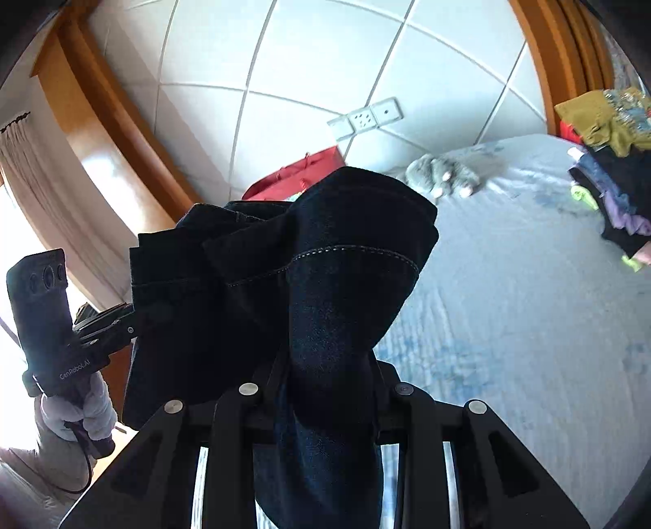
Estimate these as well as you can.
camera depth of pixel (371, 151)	77.9 cm.
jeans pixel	(342, 261)
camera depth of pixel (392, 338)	31.9 cm.
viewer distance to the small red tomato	No small red tomato visible.
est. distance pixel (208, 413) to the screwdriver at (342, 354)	No screwdriver in view.
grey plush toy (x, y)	(444, 177)
